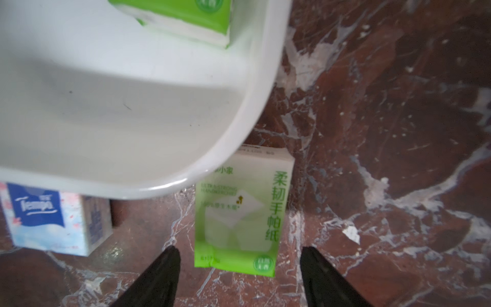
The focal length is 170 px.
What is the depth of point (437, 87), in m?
0.104
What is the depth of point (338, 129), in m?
0.113
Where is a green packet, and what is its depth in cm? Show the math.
Location: (243, 194)
Edge pixels: (196, 201), (284, 213)
Apparent size = √((284 - 196)² + (213 - 201)²) = 89 px
Actual size ≈ 5.0 cm
Depth = focal length × actual size / apparent size = 170 × 5.0 / 89 = 9.6 cm
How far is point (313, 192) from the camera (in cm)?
12.4
